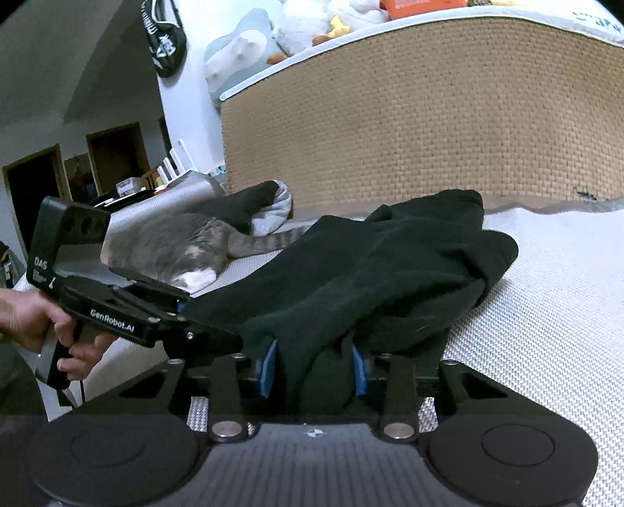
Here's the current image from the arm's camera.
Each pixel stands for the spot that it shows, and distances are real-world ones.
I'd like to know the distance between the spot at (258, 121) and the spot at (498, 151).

The distance is about 24.1in.

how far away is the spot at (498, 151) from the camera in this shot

It's roughly 16.3in from the lens.

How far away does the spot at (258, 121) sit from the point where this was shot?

Approximately 28.4in.

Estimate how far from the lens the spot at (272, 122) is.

Around 27.4in.

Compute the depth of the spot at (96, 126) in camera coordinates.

101.8in from the camera.

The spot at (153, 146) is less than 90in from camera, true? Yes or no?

No

